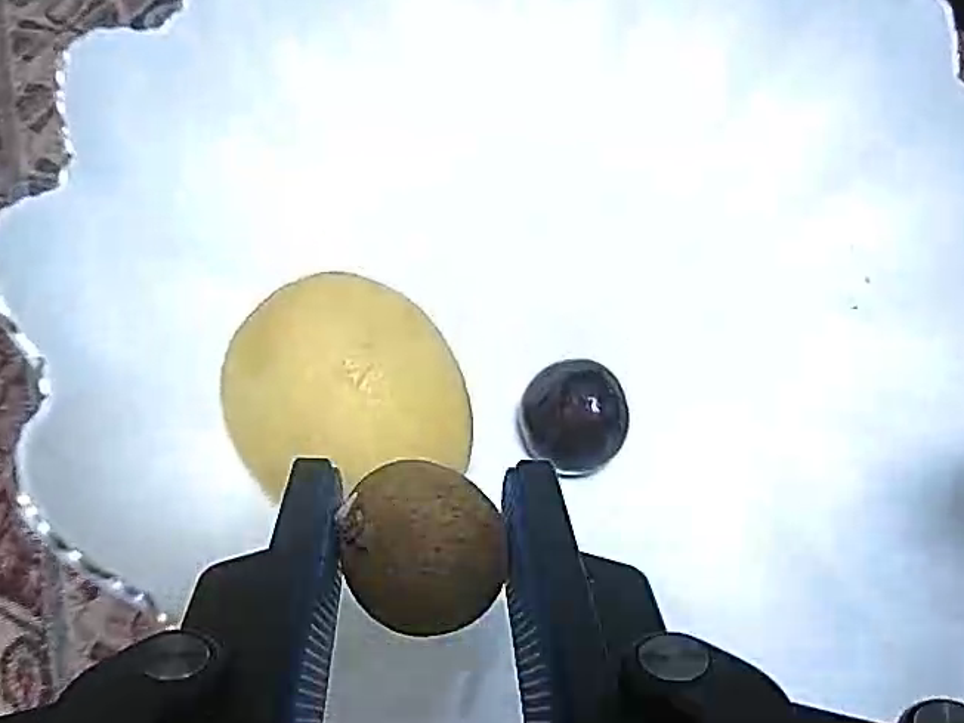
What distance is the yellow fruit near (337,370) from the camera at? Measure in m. Depth: 0.190 metres.
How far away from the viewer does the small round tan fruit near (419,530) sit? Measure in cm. The camera is 11.1 centimetres from the small round tan fruit near (419,530).
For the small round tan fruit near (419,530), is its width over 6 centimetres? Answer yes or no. no
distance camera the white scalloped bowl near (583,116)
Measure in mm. Roughly 288 millimetres.
